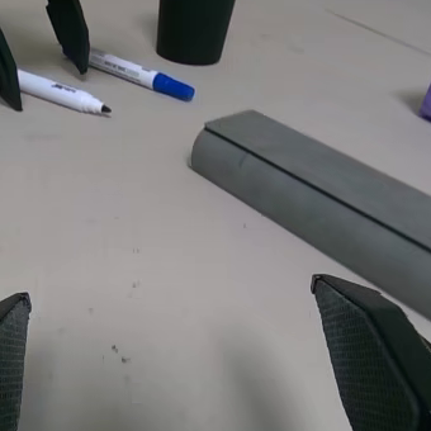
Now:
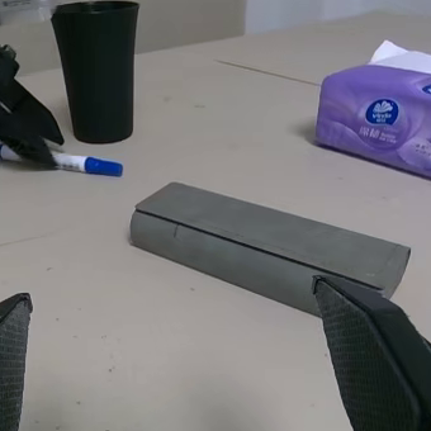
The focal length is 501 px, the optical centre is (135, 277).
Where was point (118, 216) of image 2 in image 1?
[182, 136]
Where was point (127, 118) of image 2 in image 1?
[216, 45]
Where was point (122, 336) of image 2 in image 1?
[155, 255]
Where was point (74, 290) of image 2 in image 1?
[115, 198]
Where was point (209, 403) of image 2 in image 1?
[234, 347]
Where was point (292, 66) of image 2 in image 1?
[411, 33]
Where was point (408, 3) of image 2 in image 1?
out of view
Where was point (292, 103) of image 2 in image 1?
[402, 69]
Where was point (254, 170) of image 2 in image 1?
[343, 125]
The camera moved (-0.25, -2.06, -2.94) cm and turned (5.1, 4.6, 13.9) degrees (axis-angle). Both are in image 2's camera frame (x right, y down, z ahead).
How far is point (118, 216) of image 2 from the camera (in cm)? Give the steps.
In image 1: (182, 136)
Lens distortion: small
Without the rotation = (182, 136) rotated by (-5.1, -4.6, -13.9) degrees = (112, 181)
Parallax in y = 181 - 216 = -35 px
Pixels from centre = 181 - 277 = -96 px
Depth = (focal length * move down - pixels from centre * move ahead) / parallax = (501 * (-2.06) - (-96) * (-2.94)) / (-35) = (-1032.06 - 282.24) / (-35) = -1314.3 / (-35) = 37.6 cm
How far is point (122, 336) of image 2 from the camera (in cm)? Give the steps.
In image 1: (155, 255)
Lens distortion: small
Without the rotation = (155, 255) rotated by (-5.1, -4.6, -13.9) degrees = (115, 300)
Parallax in y = 300 - 336 = -36 px
Pixels from centre = 300 - 277 = 23 px
Depth = (focal length * move down - pixels from centre * move ahead) / parallax = (501 * (-2.06) - 23 * (-2.94)) / (-36) = (-1032.06 - (-67.62)) / (-36) = -964.44 / (-36) = 26.8 cm
